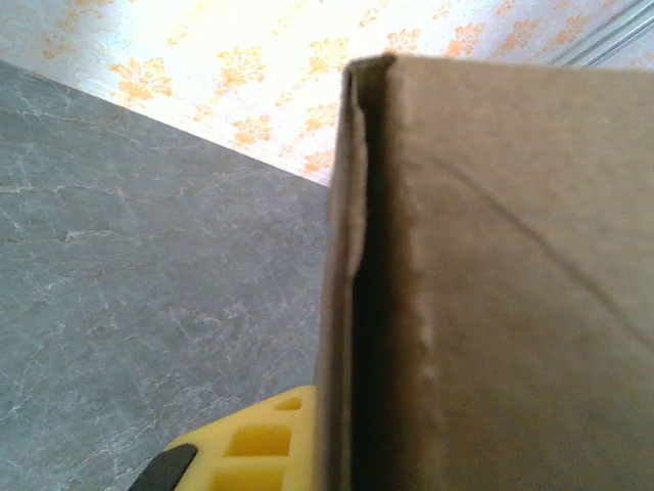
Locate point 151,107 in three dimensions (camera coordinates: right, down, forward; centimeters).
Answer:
(-16.8, -13.7, 39.5)

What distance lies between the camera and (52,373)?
218 mm

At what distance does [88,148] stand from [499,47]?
1.678 ft

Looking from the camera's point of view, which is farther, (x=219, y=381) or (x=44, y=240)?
(x=219, y=381)

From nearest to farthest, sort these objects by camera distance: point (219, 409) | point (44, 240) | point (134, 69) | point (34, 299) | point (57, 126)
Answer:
1. point (34, 299)
2. point (44, 240)
3. point (219, 409)
4. point (57, 126)
5. point (134, 69)

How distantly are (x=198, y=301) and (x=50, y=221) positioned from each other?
0.118 meters

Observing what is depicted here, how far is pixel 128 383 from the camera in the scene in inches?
9.73

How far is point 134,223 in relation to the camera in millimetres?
317

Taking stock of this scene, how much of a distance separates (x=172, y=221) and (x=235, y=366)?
13.7 cm

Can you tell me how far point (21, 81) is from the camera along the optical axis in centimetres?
30.5

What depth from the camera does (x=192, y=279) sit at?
334 mm

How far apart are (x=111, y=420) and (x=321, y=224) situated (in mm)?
397

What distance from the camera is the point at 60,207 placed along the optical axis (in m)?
0.275

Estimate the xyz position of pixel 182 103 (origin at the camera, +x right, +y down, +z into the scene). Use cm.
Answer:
(-14.2, -14.5, 40.7)

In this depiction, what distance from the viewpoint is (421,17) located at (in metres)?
0.435

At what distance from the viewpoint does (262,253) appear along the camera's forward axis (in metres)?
0.430

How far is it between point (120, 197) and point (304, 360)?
21.9 centimetres

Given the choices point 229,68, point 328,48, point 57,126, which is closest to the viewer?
point 57,126

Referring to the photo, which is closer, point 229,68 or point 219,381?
point 219,381

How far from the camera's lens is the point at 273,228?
47.4 cm

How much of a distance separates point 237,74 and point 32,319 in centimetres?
29.0

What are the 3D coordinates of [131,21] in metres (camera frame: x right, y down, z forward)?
(-0.152, -0.178, 0.316)

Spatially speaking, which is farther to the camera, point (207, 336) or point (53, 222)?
point (207, 336)
